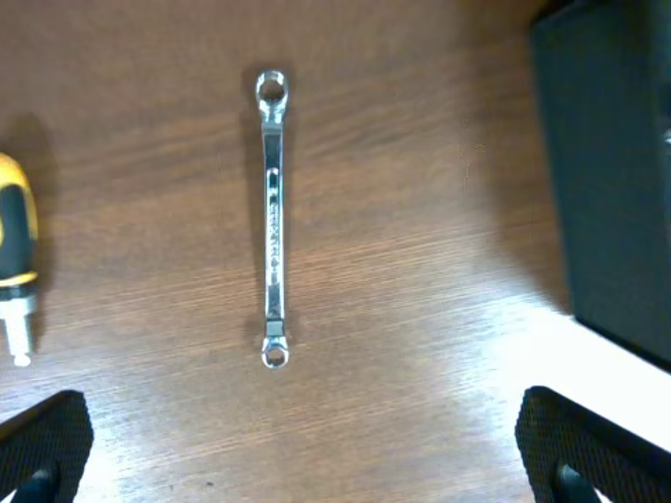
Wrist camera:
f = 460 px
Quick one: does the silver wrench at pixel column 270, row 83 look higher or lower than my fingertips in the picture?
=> higher
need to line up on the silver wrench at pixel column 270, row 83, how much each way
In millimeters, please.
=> 20 left, 46 up
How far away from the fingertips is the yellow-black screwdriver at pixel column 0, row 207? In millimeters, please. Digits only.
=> 204
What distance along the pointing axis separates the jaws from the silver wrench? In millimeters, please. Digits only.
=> 192
